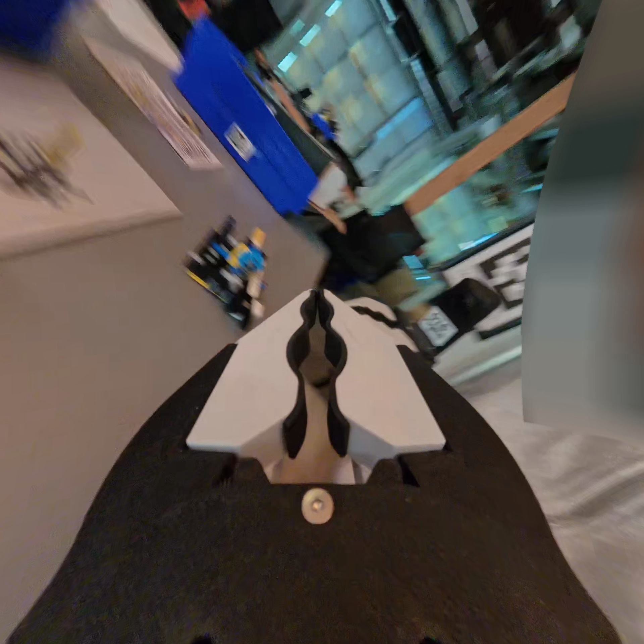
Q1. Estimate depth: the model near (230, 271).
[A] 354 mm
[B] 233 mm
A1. [B] 233 mm

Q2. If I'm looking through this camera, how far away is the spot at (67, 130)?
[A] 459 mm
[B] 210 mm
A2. [B] 210 mm

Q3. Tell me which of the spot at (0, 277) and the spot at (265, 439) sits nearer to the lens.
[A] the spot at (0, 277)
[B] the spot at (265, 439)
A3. [B] the spot at (265, 439)

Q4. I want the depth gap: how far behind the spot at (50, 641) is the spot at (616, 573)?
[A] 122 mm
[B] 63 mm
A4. [A] 122 mm

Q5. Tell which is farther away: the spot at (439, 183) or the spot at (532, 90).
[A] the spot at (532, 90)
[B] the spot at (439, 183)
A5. [A] the spot at (532, 90)

